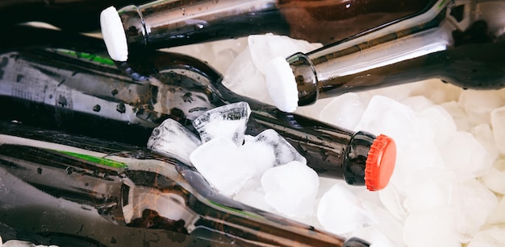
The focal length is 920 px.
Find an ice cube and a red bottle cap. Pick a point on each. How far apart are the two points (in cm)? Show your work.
Ice cube: pixel (223, 165), depth: about 51.5 cm
Red bottle cap: pixel (380, 162), depth: about 48.4 cm
Difference across the image: about 8.4 cm
Depth difference = 51.5 - 48.4 = 3.1 cm
Total distance = sqrt(difference across the image^2 + depth difference^2) = sqrt(8.4^2 + 3.1^2) = 9.0 cm
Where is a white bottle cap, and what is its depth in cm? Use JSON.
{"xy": [281, 84], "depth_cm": 52.2}
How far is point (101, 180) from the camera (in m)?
0.501
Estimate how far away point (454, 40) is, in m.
0.542
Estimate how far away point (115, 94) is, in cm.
56.4
